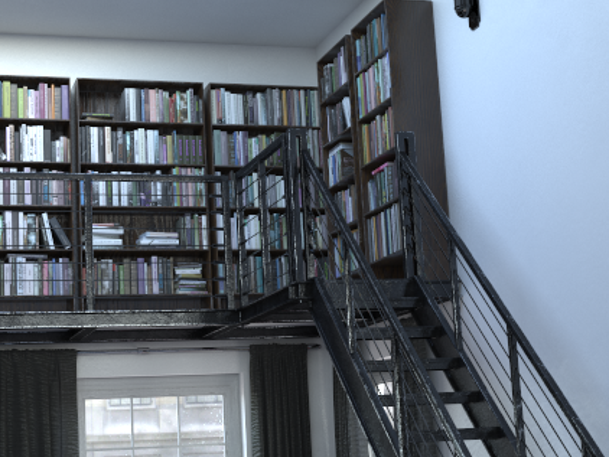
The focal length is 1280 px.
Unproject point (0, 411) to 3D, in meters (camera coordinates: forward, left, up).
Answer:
(7.97, 1.90, -1.15)

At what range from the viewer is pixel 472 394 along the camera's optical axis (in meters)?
6.11

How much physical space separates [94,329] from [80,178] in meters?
0.91

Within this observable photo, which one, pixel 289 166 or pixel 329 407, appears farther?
pixel 329 407

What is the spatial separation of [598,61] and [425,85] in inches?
65.4

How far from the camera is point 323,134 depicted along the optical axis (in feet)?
27.1

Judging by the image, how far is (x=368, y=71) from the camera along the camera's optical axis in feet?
24.7

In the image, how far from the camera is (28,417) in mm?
8038

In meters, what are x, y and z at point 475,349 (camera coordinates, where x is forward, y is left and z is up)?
(6.80, -0.90, -0.64)

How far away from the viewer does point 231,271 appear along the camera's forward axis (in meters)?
7.77

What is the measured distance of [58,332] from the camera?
824 cm

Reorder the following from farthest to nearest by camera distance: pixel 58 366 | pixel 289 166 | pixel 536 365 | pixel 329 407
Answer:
pixel 329 407 → pixel 58 366 → pixel 289 166 → pixel 536 365

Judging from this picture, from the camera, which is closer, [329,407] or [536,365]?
[536,365]

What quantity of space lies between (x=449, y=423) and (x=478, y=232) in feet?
6.07

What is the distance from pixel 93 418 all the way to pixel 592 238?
398 centimetres

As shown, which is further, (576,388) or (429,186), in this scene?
(429,186)

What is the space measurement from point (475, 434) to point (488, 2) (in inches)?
89.1

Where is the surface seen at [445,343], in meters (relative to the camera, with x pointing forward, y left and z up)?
(6.47, -0.71, -0.58)

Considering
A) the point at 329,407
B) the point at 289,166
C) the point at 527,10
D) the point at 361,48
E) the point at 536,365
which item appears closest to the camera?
the point at 536,365

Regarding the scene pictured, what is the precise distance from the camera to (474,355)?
6.81 metres

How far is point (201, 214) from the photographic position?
8627 mm

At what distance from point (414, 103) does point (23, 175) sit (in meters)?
2.32

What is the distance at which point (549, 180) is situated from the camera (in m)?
6.07
